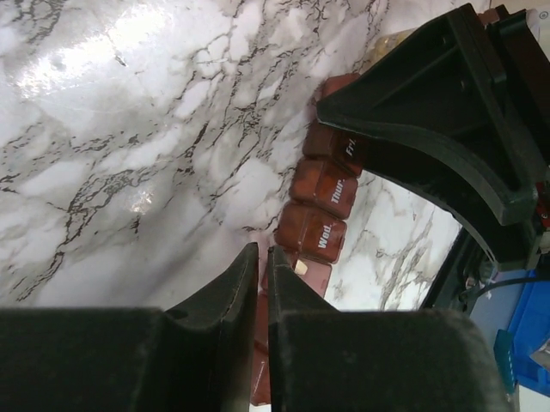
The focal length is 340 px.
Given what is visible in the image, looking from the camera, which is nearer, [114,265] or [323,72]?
[114,265]

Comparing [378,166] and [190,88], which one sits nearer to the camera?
[190,88]

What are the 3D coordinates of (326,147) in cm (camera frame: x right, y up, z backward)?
(2.8, 3.7, -19.6)

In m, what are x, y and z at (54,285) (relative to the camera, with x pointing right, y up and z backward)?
(-0.085, -0.029, -0.127)

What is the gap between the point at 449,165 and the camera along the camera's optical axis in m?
0.14

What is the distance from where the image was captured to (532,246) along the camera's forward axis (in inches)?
5.68

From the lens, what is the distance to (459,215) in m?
0.18

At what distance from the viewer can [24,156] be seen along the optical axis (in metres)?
0.12

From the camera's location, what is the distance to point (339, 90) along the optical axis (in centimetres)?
19.2

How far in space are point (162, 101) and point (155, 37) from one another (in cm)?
2.6

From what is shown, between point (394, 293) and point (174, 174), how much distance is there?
0.843ft

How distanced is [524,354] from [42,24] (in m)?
0.90

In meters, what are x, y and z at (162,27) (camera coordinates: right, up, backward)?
(-0.049, 0.078, -0.142)

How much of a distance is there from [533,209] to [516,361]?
785 mm

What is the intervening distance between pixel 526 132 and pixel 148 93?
0.16 m

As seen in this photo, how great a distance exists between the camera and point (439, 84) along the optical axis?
158mm

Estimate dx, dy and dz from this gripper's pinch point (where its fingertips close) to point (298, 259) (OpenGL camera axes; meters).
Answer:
(0.018, -0.010, -0.043)

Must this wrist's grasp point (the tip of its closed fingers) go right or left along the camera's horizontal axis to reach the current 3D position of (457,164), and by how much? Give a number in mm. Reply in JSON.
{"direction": "right", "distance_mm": 80}

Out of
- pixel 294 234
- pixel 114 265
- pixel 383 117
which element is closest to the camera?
pixel 114 265

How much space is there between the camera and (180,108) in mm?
153

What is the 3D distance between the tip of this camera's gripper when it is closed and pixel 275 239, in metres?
0.05

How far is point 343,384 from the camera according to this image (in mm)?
31

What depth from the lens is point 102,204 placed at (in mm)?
135

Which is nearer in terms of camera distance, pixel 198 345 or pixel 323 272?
pixel 198 345

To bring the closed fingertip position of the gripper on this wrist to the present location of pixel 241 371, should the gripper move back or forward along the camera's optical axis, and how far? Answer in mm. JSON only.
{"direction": "back", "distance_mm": 47}

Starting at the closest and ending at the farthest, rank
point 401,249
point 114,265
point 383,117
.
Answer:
point 114,265 < point 383,117 < point 401,249

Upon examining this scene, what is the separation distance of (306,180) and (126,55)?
109 mm
